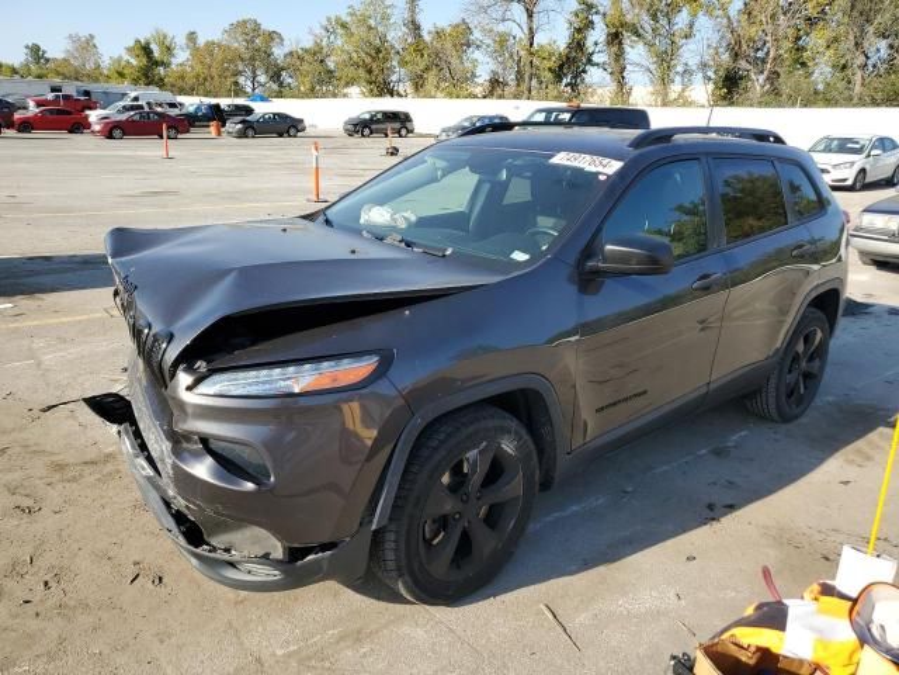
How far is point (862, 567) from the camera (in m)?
2.277
